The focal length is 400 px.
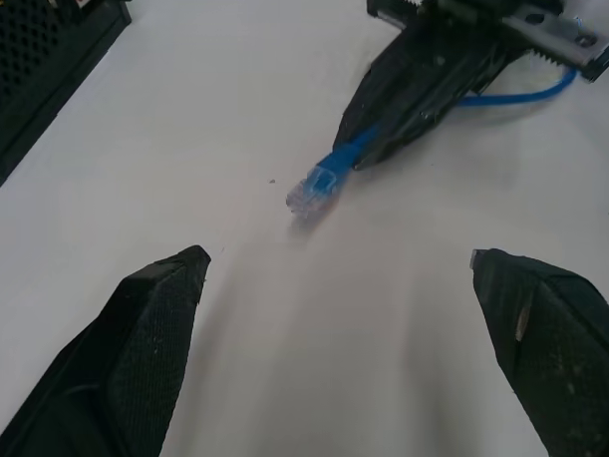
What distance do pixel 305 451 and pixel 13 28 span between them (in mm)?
256

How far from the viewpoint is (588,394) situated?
6.1 centimetres

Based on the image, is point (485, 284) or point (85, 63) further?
point (85, 63)

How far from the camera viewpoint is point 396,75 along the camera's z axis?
0.541 feet

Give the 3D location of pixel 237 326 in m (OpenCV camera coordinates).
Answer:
(-0.026, 0.038, 0.151)

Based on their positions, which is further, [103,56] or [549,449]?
[103,56]

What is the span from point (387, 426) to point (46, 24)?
0.926ft

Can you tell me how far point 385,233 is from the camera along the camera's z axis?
17.2cm

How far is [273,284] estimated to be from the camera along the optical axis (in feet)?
0.53

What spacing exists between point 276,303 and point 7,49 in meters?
0.20

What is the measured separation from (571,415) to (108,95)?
284 millimetres

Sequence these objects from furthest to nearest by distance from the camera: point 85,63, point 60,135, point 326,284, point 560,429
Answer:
1. point 85,63
2. point 60,135
3. point 326,284
4. point 560,429

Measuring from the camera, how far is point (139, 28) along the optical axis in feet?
1.01

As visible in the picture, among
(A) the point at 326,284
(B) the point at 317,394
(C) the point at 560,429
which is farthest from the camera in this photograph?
(A) the point at 326,284

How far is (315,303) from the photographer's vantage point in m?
0.15

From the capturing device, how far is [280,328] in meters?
0.15

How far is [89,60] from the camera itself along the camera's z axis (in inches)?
10.70

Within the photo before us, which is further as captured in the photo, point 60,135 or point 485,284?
point 60,135

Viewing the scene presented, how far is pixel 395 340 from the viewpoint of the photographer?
0.471 ft

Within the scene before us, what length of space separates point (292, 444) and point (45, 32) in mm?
264

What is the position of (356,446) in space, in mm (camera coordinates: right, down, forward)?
(17, 70, 125)

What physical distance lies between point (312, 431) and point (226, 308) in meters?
0.06

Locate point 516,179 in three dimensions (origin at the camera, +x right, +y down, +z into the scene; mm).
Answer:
(102, -24, 186)
